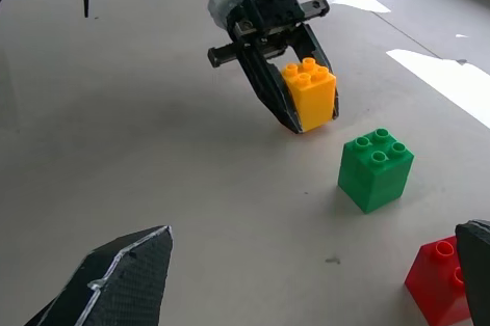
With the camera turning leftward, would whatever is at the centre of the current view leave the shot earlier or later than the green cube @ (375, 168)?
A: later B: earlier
A
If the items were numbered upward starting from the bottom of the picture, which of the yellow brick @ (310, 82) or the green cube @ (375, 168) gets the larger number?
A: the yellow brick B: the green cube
A
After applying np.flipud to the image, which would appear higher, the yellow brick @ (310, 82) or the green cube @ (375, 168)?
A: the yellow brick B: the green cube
B
